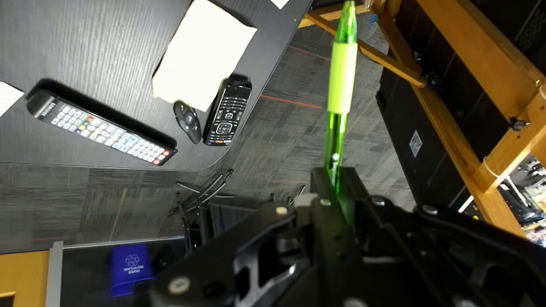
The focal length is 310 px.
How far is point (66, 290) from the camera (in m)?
2.871
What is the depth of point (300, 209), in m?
0.131
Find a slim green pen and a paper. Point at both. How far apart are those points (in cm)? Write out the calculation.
Slim green pen: pixel (344, 49), depth ≈ 14.2 cm
Paper: pixel (211, 39), depth ≈ 45.5 cm
Gap across the image ≈ 17.2 cm
Depth gap = 45.5 - 14.2 = 31.3 cm
Total distance = √(gap across the image² + depth gap²) = √(17.2² + 31.3²) = 35.7 cm
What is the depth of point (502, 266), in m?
0.098
